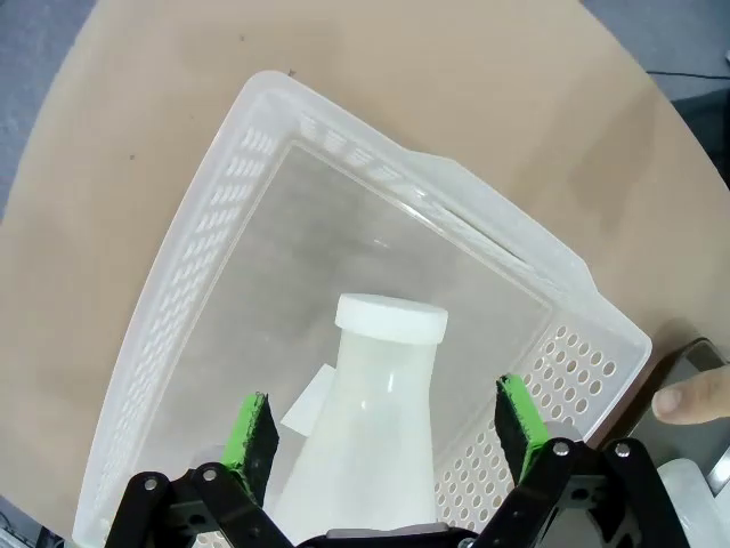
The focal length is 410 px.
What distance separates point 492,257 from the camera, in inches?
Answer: 8.8
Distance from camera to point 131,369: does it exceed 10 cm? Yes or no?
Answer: yes
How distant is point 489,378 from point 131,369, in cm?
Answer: 20.0
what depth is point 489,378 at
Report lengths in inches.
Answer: 9.7
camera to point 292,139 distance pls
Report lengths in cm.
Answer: 19.5
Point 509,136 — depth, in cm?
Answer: 20.8
